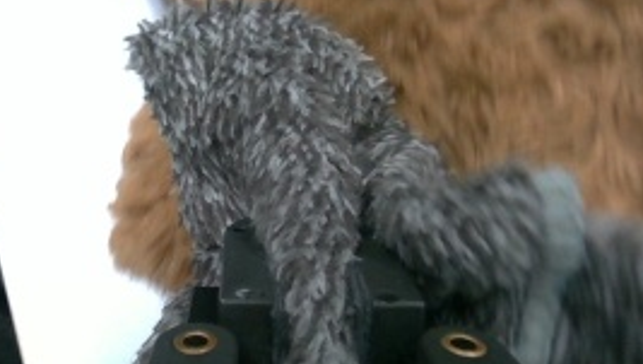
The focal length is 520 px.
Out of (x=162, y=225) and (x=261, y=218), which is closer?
(x=261, y=218)

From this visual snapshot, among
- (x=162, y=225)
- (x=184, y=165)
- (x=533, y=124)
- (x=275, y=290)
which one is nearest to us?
(x=275, y=290)

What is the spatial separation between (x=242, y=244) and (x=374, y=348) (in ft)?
0.094

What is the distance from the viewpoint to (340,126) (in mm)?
101

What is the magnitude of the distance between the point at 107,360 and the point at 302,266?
11.4cm

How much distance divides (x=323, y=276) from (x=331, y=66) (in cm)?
5.3

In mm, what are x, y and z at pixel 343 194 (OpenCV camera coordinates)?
(3, 2, 92)

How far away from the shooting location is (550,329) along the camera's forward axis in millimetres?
92

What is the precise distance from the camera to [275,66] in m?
0.110

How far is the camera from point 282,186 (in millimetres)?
92

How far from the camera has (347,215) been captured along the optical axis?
9.0 cm

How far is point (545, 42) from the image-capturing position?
16.3cm

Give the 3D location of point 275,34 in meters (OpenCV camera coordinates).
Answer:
(-0.011, -0.033, 0.119)

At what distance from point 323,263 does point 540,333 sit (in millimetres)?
39

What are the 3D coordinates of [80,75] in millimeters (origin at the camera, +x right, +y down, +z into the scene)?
(-103, -46, 214)

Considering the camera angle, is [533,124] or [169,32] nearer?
[169,32]

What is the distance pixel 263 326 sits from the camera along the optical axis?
0.248 ft

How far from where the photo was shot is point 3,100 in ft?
0.663

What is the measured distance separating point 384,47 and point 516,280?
9.8 centimetres

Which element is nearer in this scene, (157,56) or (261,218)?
(261,218)

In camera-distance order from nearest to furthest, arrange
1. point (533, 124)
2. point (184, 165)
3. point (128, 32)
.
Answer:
point (184, 165) < point (533, 124) < point (128, 32)

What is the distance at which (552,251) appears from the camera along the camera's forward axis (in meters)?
0.093

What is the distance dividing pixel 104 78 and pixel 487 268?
0.183 metres
